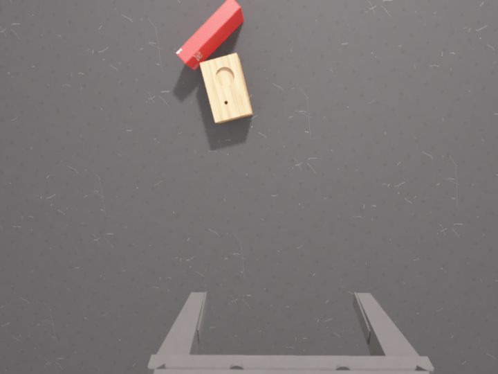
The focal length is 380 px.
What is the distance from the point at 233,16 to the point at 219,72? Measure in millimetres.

59

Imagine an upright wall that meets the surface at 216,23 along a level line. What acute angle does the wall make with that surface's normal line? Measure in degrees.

1

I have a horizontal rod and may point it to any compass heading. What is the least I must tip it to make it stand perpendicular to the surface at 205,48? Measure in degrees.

1

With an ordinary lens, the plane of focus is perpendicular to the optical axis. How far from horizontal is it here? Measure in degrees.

10

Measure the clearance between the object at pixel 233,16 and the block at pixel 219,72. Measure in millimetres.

8

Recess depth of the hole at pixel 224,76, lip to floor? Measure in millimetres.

5

